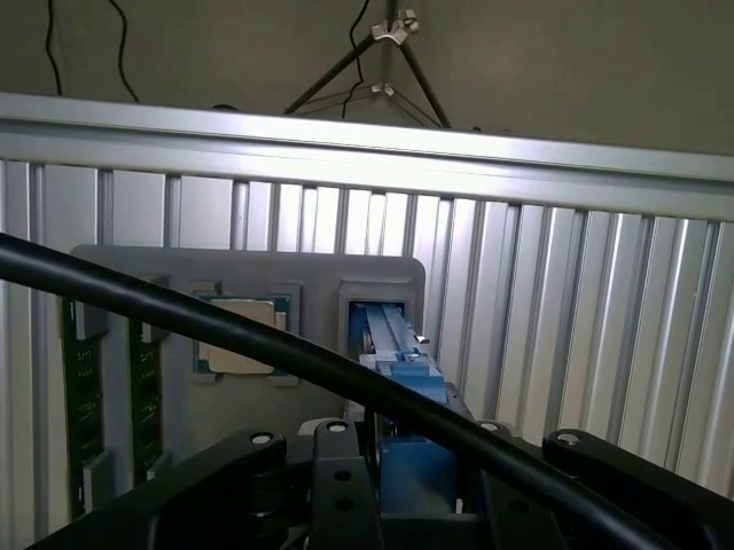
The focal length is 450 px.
Relative to the camera, point x=39, y=61 is deeper than point x=661, y=268 by 77.1 centimetres.
When point x=524, y=80 and point x=45, y=136 are compared by camera distance, the farther is point x=524, y=80.
The camera sees point x=401, y=269 at a depth of 26.1 centimetres.
Point x=343, y=157 is at a depth of 26.2 centimetres.
From where the picture was taken, point x=544, y=474 is about 7.9 centimetres away.
The estimated distance from point x=544, y=474 to point x=401, y=269 is 18.7 centimetres.
